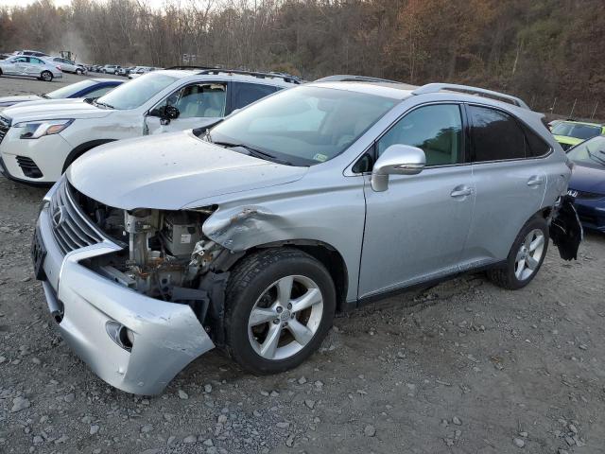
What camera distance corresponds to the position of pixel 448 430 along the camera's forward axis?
2748 millimetres

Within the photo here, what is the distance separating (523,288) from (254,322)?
10.6 feet

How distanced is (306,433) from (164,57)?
45.6m

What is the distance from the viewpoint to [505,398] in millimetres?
3119

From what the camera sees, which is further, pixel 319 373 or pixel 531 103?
pixel 531 103

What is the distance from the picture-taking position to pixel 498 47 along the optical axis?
2105 inches

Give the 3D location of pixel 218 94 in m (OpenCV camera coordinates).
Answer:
(-1.14, -1.81, 6.69)

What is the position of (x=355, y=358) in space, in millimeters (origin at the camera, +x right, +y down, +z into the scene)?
(359, 885, 3295)

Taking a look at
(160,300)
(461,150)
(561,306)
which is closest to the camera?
(160,300)

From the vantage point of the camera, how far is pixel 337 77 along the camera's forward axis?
4.55 m

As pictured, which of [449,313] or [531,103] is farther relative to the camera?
[531,103]

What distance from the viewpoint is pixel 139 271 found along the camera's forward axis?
103 inches

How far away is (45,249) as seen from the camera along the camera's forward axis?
9.30 feet

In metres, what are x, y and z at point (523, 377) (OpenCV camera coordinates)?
(1.52, 1.04, 3.38)

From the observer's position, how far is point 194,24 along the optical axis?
34344mm

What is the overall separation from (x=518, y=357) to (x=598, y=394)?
1.78 ft

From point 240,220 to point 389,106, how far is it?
58.9 inches

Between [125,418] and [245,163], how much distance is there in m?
1.58

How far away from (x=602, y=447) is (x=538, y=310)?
1.76 m

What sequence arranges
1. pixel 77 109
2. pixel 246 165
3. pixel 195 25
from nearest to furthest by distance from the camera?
pixel 246 165
pixel 77 109
pixel 195 25

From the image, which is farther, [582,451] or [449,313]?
[449,313]

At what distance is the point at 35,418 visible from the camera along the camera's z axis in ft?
8.09

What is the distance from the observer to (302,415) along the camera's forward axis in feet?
8.91
